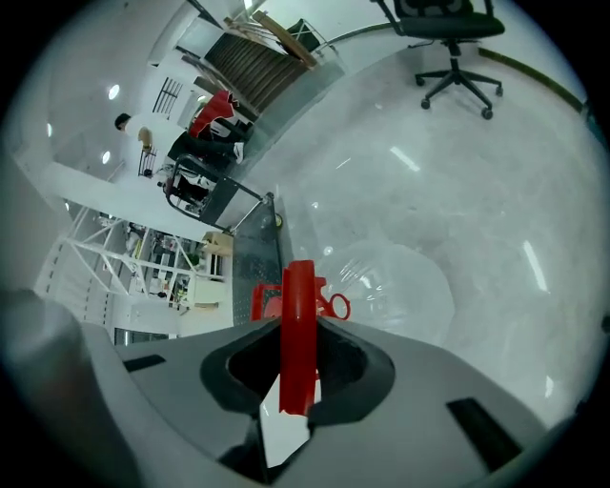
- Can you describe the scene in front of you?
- You are in a bright indoor space with a glossy pale floor, seen through a wide round lens. A red object is near your gripper, and a black office chair stands on the floor. To the left there is a cart with a handle, a person and white shelving filled with assorted items.
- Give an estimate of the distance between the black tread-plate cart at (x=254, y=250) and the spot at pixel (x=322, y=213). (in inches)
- 21 in
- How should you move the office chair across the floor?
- Roll it gently on its wheels.
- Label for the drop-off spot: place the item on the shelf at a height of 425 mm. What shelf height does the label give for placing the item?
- The label gives a shelf height of 425 mm.
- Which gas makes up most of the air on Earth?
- Nitrogen
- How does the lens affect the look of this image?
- The fisheye lens bends straight lines and leaves the corners dark.
